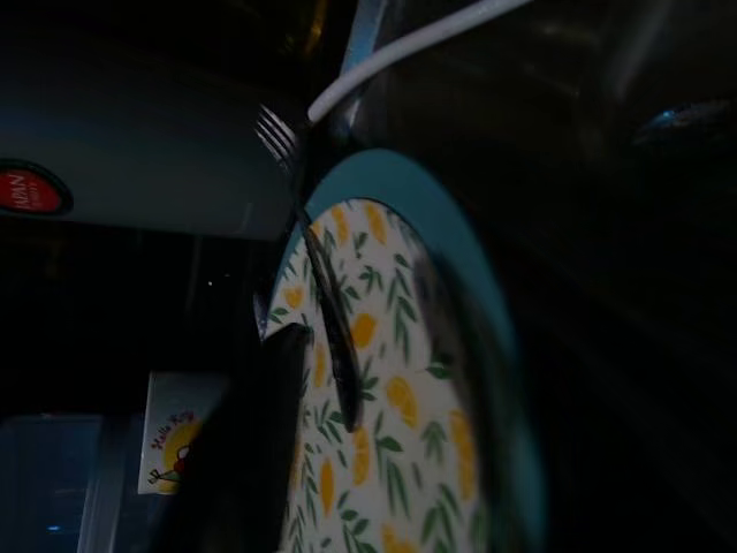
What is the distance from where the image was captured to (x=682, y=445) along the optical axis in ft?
0.344

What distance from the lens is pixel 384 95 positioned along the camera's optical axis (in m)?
0.307

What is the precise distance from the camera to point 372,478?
14.8cm

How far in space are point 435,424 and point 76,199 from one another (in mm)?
265

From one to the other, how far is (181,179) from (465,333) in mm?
243

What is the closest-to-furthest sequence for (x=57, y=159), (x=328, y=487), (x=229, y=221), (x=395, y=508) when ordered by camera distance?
(x=395, y=508)
(x=328, y=487)
(x=57, y=159)
(x=229, y=221)

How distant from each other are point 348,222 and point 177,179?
167 millimetres

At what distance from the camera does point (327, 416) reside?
0.603 feet

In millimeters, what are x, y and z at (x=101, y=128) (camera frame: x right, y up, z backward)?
(-156, 85, -270)

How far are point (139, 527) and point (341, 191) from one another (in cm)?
34.3

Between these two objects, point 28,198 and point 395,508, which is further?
point 28,198

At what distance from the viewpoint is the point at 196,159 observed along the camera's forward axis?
295 mm

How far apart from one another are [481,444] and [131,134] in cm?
27.0

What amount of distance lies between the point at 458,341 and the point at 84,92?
0.887 ft

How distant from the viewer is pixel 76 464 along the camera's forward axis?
409 mm

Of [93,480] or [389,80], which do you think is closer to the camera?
[389,80]

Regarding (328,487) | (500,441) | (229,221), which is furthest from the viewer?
(229,221)

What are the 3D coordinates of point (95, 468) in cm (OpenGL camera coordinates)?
(-22.7, -16.1, -38.1)

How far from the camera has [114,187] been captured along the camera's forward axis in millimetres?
283

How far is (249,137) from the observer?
0.311m

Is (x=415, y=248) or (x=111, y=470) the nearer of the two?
(x=415, y=248)

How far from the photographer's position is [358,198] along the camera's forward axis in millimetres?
170

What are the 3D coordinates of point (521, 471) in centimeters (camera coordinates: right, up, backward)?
(3.0, -3.9, -9.0)
